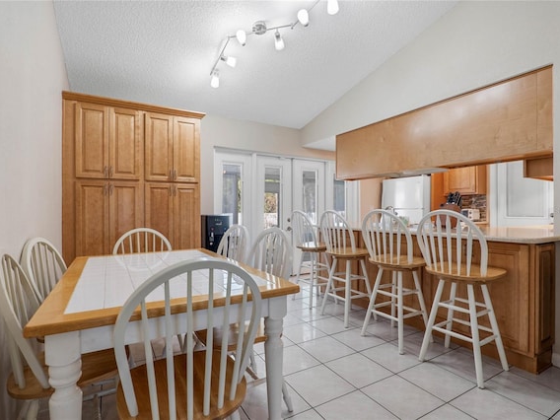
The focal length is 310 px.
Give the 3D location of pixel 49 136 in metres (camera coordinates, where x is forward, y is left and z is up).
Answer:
(2.16, 1.65, 0.53)

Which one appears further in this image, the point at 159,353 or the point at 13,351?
the point at 159,353

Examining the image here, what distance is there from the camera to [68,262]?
2720 millimetres

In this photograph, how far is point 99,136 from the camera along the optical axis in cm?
282

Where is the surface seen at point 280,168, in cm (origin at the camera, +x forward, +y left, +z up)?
(471, 0, 64)

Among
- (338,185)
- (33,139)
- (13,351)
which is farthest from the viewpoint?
(338,185)

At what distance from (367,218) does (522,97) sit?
151 centimetres

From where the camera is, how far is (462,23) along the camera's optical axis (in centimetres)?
279

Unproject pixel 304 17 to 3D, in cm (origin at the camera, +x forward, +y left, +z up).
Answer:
(247, -19, 155)

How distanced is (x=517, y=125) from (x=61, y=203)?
3885 millimetres

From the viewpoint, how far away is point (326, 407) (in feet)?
5.57

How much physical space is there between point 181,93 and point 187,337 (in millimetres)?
3128

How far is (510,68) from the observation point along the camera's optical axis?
2.48m

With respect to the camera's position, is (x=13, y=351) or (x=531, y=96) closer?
(x=13, y=351)

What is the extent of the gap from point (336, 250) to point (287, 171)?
2.03m

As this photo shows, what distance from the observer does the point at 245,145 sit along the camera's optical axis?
4263 millimetres

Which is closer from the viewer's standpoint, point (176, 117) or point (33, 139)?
point (33, 139)

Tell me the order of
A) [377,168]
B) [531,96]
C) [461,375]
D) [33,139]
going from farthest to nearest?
[377,168]
[531,96]
[461,375]
[33,139]

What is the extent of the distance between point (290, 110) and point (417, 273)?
8.68ft

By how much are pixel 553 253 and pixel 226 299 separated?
238 centimetres

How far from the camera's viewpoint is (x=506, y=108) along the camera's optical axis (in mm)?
2553

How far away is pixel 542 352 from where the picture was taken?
2092 millimetres

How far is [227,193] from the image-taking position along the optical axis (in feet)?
14.0
